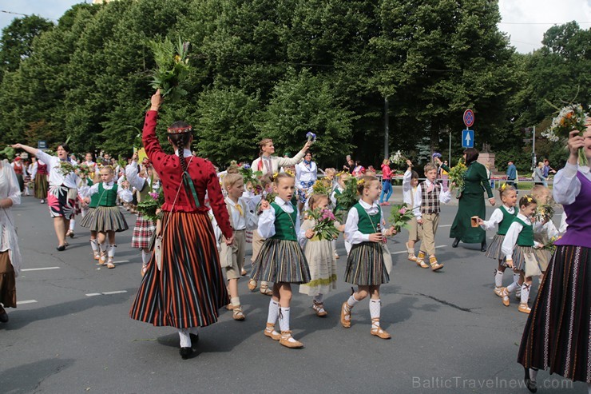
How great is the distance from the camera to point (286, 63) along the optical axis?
3206 cm

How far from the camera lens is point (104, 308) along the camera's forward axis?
684cm

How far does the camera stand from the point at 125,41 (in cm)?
3850

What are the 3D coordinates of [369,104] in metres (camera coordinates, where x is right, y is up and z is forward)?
(4.48, 5.61, 32.53)

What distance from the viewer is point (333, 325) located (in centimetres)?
619

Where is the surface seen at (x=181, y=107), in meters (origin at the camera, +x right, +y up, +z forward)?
(-7.70, 6.06, 36.34)

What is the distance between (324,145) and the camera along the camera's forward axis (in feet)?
93.6

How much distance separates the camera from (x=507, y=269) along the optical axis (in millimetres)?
9359

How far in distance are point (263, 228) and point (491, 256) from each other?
3.75 meters

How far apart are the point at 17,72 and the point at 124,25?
66.3ft

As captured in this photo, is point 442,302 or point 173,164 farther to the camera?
point 442,302

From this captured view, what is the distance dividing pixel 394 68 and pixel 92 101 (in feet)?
81.2

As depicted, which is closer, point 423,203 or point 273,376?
point 273,376

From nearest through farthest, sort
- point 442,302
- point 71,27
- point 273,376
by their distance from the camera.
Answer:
point 273,376
point 442,302
point 71,27

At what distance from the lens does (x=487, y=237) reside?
1305cm

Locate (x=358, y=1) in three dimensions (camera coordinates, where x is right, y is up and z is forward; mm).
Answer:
(3494, 10905, 29922)

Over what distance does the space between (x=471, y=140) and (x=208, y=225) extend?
54.7ft

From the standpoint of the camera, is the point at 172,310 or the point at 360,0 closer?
the point at 172,310

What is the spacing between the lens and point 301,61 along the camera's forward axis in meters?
31.3

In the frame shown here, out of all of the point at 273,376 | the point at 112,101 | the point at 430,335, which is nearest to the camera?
the point at 273,376

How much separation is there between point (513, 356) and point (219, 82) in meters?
30.3

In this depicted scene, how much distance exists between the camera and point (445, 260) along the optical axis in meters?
10.3

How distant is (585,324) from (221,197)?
125 inches
